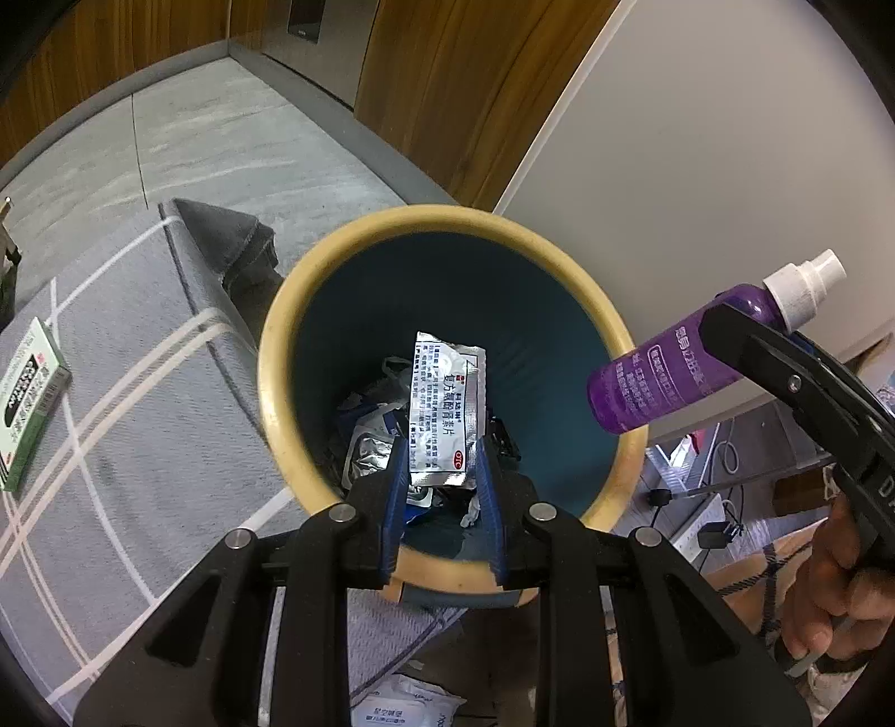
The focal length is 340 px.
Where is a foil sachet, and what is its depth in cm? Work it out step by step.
Location: (447, 402)
Edges: (443, 486), (451, 345)
Size in pixels = sqrt((451 - 443)**2 + (486 - 345)**2) = 141 px
Actual size ~ 5.4 cm
Distance from the camera = focal length * actual size / size in pixels = 340 * 5.4 / 141 = 13.0 cm
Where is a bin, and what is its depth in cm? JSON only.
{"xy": [268, 387], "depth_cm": 15.3}
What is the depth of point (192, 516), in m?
0.141
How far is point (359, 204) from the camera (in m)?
0.566
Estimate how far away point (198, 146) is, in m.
0.524
